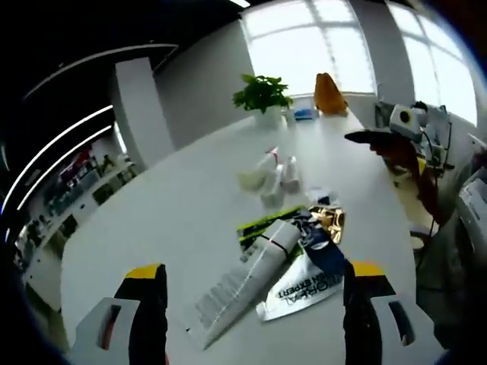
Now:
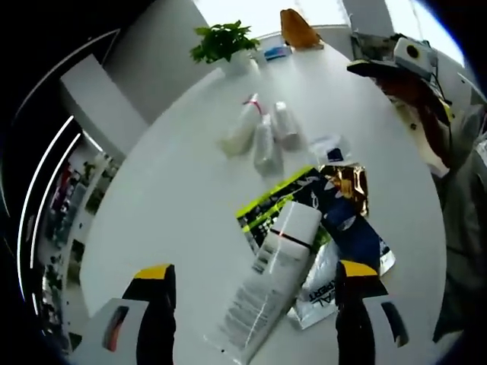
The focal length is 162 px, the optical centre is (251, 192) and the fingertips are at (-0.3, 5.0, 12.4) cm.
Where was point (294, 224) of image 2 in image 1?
[281, 235]
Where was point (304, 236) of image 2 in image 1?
[286, 245]
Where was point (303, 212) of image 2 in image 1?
[290, 228]
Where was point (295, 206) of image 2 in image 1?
[285, 224]
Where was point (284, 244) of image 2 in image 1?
[270, 246]
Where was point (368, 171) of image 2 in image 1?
[348, 215]
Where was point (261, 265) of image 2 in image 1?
[246, 256]
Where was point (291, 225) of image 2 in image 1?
[279, 235]
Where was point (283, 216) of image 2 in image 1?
[273, 228]
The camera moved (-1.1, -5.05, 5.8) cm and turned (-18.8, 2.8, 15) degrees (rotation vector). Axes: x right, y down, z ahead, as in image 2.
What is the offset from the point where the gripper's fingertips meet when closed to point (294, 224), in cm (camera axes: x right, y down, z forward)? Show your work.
Same point in image 1: (281, 235)
Lens distortion: small
Corrected for the turn = (281, 235) rotated by (18.8, -2.8, -15) degrees = (275, 173)
Shift in y = 173 - 224 = -51 px
Pixels from centre = 173 - 192 = -19 px
Depth = (focal length × move down - pixels from centre × move ahead) / shift = (162 × (-5.05) - (-19) × 5.8) / (-51) = (-818.1 - (-110.2)) / (-51) = -707.9 / (-51) = 13.9 cm
Right of the camera ≈ 3.9 cm
Down from the camera ≈ 2.9 cm
From the fingertips = (right, down, depth) - fingertips = (3.9, 2.9, 13.9) - (-0.3, 5.0, 12.4) = (4.2, -2.1, 1.5) cm
Would closing now pinch that exact spot? no
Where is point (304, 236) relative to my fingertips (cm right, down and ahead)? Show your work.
Same point in image 1: (286, 245)
Lens distortion: small
Corrected for the turn = (286, 245) rotated by (18.8, -2.8, -15) degrees = (282, 181)
Shift in y = 181 - 236 = -55 px
Pixels from centre = 181 - 192 = -11 px
Depth = (focal length × move down - pixels from centre × move ahead) / shift = (162 × (-5.05) - (-11) × 5.8) / (-55) = (-818.1 - (-63.8)) / (-55) = -754.3 / (-55) = 13.7 cm
Right of the camera ≈ 4.8 cm
Down from the camera ≈ 4.0 cm
From the fingertips = (right, down, depth) - fingertips = (4.8, 4.0, 13.7) - (-0.3, 5.0, 12.4) = (5.1, -1.0, 1.3) cm
Would closing now pinch that exact spot? no
